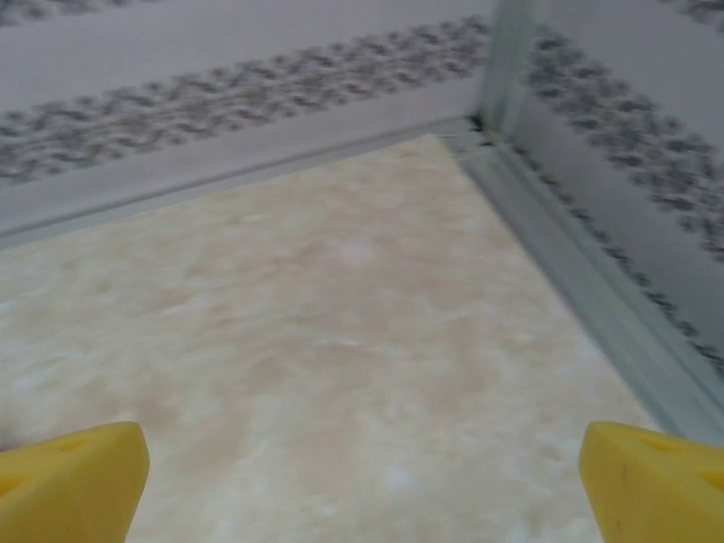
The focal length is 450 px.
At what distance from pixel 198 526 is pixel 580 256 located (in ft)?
1.270

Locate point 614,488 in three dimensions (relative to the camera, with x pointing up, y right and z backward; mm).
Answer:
(-39, 47, -82)

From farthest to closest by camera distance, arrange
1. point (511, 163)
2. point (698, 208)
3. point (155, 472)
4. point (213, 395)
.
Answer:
1. point (511, 163)
2. point (698, 208)
3. point (213, 395)
4. point (155, 472)

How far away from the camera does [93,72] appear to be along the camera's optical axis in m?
0.387

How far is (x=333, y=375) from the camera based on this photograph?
13.19 inches

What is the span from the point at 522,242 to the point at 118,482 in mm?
410

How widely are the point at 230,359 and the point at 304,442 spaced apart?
0.288ft

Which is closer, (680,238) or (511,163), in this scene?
(680,238)

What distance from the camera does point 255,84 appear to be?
17.54 inches

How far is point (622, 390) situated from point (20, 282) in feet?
1.639

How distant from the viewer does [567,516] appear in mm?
281

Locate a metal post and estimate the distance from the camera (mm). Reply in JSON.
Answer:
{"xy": [502, 57], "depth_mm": 503}

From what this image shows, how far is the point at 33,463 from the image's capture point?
7.2 centimetres

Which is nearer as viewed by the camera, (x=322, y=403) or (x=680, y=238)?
(x=322, y=403)

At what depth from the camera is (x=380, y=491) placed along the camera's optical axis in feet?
0.946

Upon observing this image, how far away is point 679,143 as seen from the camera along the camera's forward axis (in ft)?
1.180

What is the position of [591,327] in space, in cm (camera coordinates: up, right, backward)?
(-4.3, 19.2, -37.1)

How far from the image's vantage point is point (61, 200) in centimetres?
45.5
